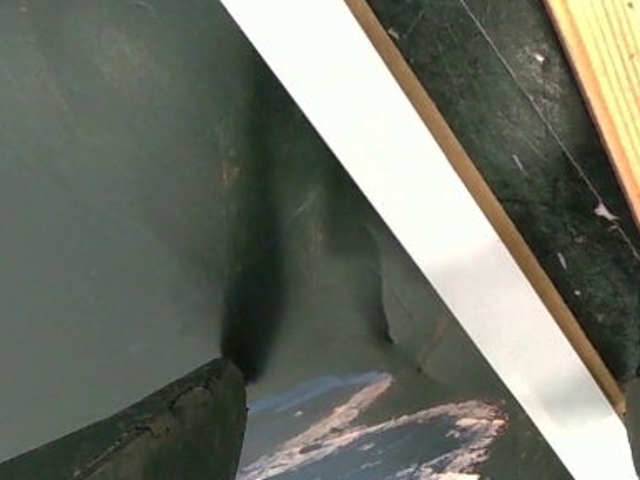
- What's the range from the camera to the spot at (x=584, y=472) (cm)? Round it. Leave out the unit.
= 16
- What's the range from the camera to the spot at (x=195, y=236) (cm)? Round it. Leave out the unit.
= 14
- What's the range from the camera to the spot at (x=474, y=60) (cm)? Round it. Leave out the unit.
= 12
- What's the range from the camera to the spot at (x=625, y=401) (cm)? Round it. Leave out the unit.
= 14
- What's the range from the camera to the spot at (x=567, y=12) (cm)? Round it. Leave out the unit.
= 11
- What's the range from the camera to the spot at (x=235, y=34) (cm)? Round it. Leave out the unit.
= 12
